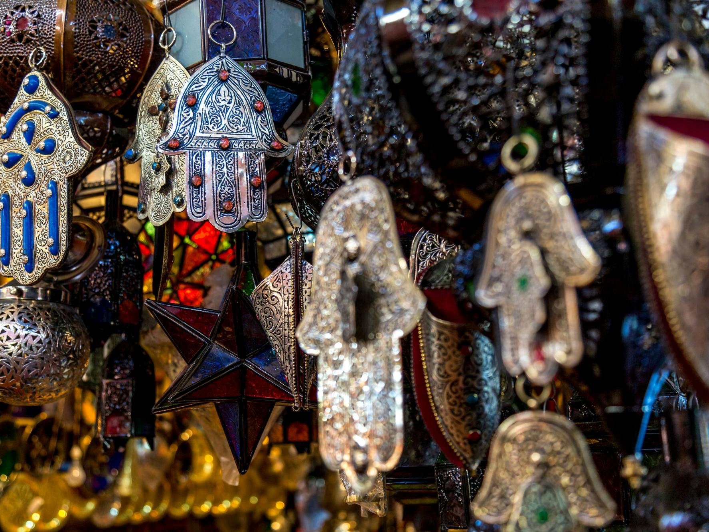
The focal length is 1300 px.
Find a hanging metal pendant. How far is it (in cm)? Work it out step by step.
Pixel: (358, 331)
Edges: (358, 178), (358, 492)
Size in pixels = 492 - 178 = 314 px
Physical size ≈ 18.3 cm
Distance from the camera = focal length · physical size / size in pixels = 1300 · 18.3 / 314 = 75.8 cm
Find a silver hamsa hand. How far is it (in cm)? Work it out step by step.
Pixel: (33, 179)
Edges: (25, 283), (42, 50)
Size in pixels = √((42 - 25)² + (283 - 50)²) = 234 px
Physical size ≈ 17.0 cm
Distance from the camera = focal length · physical size / size in pixels = 1300 · 17.0 / 234 = 94.4 cm
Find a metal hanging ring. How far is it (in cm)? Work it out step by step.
Pixel: (675, 56)
Edges: (651, 62), (699, 54)
Size in pixels = √((699 - 651)² + (62 - 54)²) = 49 px
Physical size ≈ 2.7 cm
Distance from the camera = focal length · physical size / size in pixels = 1300 · 2.7 / 49 = 71.6 cm
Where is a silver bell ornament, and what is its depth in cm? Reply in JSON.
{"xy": [35, 331], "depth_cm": 98.2}
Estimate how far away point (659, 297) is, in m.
0.68
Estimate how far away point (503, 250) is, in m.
0.71
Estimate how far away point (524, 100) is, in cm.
76.8
